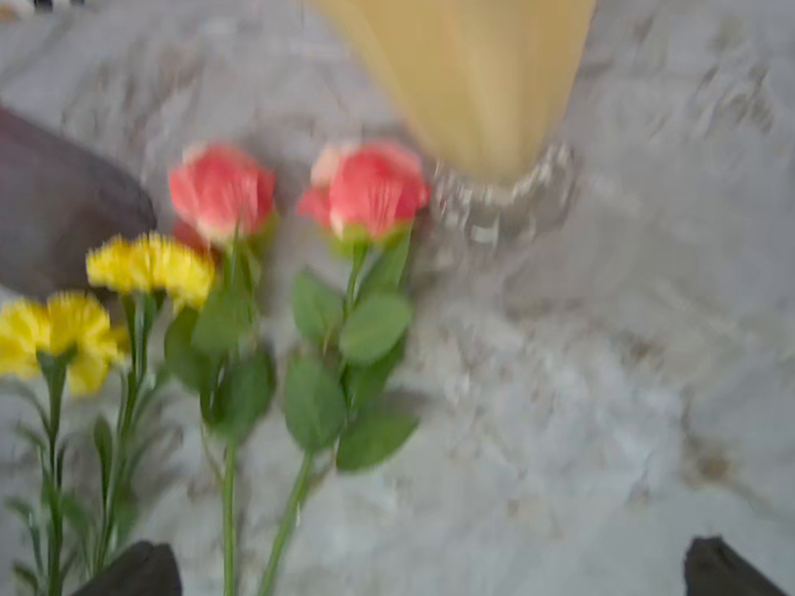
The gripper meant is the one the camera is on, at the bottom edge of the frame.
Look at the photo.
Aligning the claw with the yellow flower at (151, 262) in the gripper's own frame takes 0.168m to the left and 0.055m down.
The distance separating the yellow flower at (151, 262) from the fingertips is 0.283m.
